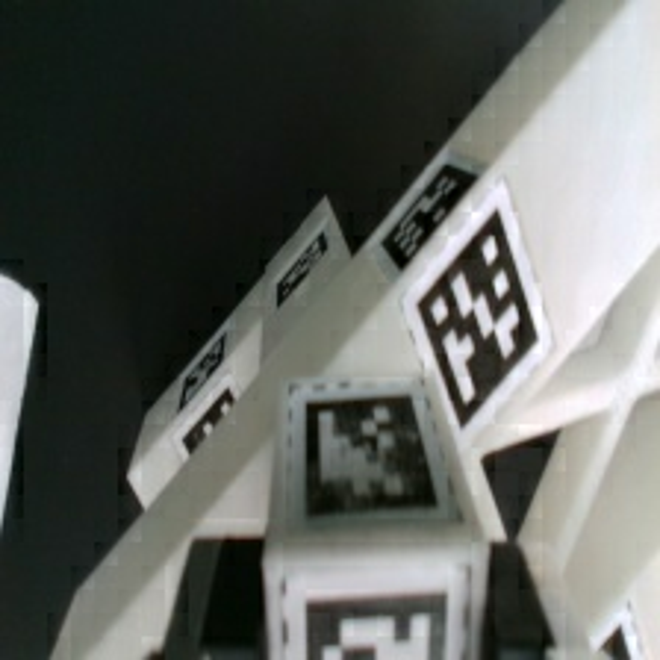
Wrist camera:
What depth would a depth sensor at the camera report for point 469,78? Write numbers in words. nineteen centimetres
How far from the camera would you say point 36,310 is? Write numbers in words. eighteen centimetres
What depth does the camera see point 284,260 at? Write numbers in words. eighteen centimetres
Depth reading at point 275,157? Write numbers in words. nineteen centimetres
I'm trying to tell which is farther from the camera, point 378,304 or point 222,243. point 222,243
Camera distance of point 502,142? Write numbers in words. ten centimetres
